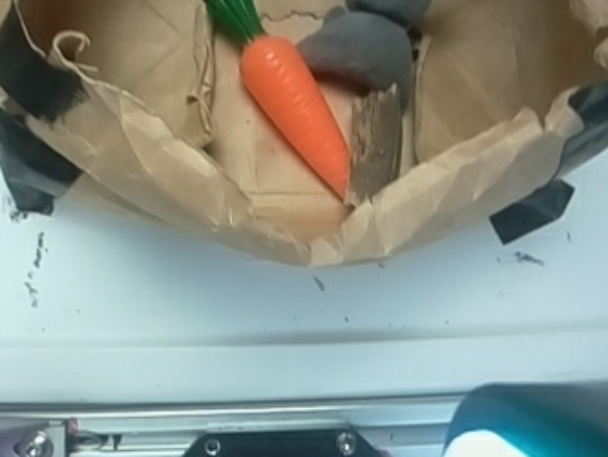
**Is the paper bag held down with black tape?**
Yes, it is.

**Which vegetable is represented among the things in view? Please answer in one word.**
Carrot

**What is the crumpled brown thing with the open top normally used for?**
It is a paper bag, normally used for carrying or holding things.

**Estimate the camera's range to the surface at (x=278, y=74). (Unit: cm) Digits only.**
28.0

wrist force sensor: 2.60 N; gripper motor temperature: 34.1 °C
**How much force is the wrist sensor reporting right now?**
The wrist force sensor is reporting 2.60 N.

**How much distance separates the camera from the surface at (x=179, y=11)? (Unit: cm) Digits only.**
29.8

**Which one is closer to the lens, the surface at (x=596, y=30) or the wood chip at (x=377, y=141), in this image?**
surface at (x=596, y=30)

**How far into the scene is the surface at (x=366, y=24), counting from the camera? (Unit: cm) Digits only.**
27.8

